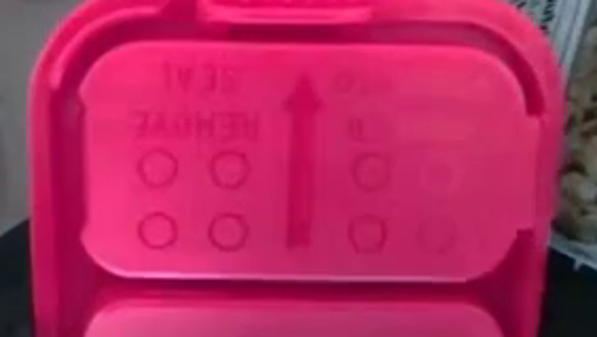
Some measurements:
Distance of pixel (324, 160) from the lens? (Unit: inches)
2.5 in.
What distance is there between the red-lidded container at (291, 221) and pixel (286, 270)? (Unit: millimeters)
5 mm.
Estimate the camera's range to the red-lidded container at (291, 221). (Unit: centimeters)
6.5 cm.
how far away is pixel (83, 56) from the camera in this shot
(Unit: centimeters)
6.1 cm.
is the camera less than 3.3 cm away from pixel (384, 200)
No.
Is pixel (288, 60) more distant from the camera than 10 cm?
No.
